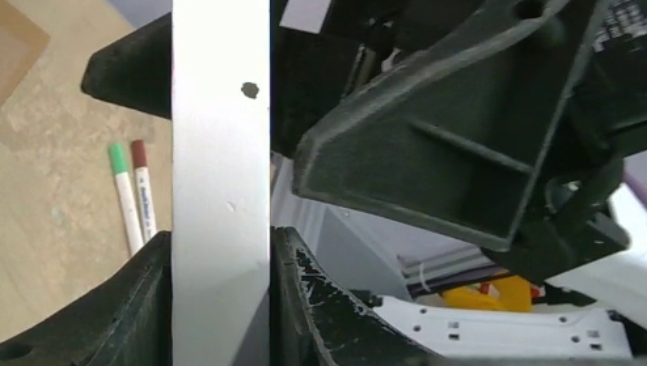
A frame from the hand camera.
Q: Determine whether the surface at (x=468, y=258) or the surface at (x=316, y=296) is closer to the camera. Use a full sentence.
A: The nearer to the camera, of the surface at (x=468, y=258) and the surface at (x=316, y=296), is the surface at (x=316, y=296).
Q: Compared with the surface at (x=375, y=89), is the surface at (x=198, y=45) closer to the camera? (yes/no)
A: Yes.
Q: What's the camera depth reading for the surface at (x=163, y=183)? Use a full sentence.
A: The estimated depth of the surface at (x=163, y=183) from the camera is 0.568 m.
Q: Which is farther out, the surface at (x=146, y=195) or the surface at (x=246, y=141)? Use a full sentence.
A: Comparing the surface at (x=246, y=141) and the surface at (x=146, y=195), the more distant object is the surface at (x=146, y=195).
Q: Calculate the distance from the surface at (x=375, y=89) to the surface at (x=316, y=296). Reply in plain English.
A: Straight-line distance, the surface at (x=375, y=89) to the surface at (x=316, y=296): 0.054 m.
